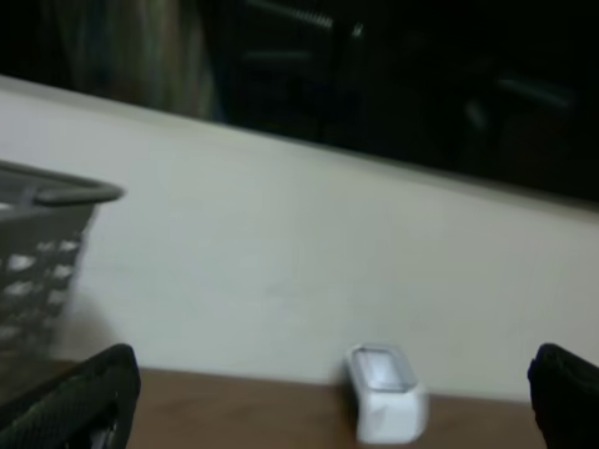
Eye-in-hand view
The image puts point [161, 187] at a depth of 23.7 inches.
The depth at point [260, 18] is 24.4 inches.
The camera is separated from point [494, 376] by 28.4 inches.
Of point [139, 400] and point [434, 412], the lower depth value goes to point [139, 400].
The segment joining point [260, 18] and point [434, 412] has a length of 26.6 inches.
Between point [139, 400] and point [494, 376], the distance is 23.6 inches.
